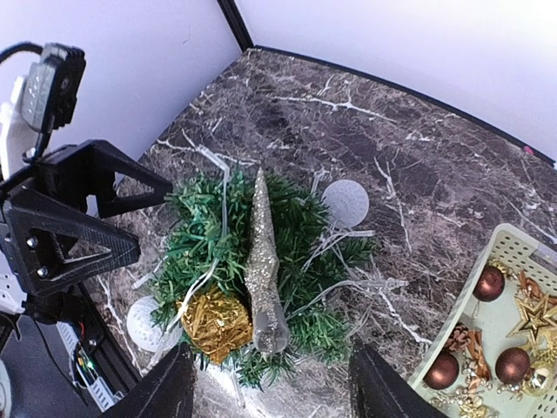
Relative to the dark red bauble at (x=441, y=374), is a leftward gripper move in the camera view a move toward or away from it?
away from
Swinging the camera to the right, is the dark red bauble at (x=441, y=374) lost from view earlier or later than the middle of the current shot?
later
Suppose the image is mirrored across its vertical midline. Is the pale green basket at (x=511, y=247) then left or right of centre?
left
